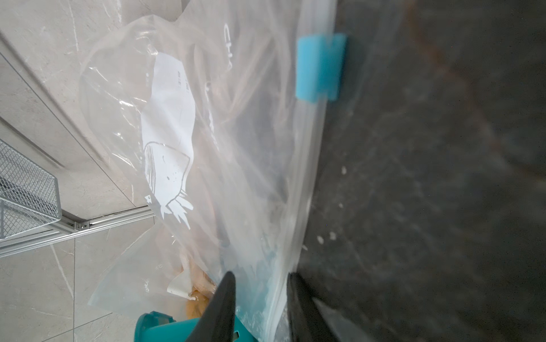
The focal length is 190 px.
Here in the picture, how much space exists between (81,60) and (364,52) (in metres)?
0.382

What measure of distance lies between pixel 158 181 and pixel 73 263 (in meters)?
0.751

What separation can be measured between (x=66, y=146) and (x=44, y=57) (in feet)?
0.625

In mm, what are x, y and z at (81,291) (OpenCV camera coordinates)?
(-595, 365, 624)

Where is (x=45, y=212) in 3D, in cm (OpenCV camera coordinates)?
(-43.2, 7.6, 37.9)

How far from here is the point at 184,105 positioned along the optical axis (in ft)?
0.513

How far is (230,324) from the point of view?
0.080 m

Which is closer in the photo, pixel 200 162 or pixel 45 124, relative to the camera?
pixel 200 162

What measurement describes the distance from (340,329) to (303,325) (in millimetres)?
12

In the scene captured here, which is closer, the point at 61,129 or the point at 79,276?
the point at 61,129

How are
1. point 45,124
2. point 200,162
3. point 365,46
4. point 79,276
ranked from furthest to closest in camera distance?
1. point 79,276
2. point 45,124
3. point 200,162
4. point 365,46

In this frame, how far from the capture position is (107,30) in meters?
0.254

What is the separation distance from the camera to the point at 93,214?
0.655 m

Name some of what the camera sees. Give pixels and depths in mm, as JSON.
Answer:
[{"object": "whale-print bag", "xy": [177, 133], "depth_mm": 168}]

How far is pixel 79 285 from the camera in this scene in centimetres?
62.9

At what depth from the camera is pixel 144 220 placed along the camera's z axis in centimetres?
75.1

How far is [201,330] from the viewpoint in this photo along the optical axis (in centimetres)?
6.0

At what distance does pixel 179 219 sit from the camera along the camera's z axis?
0.631 ft
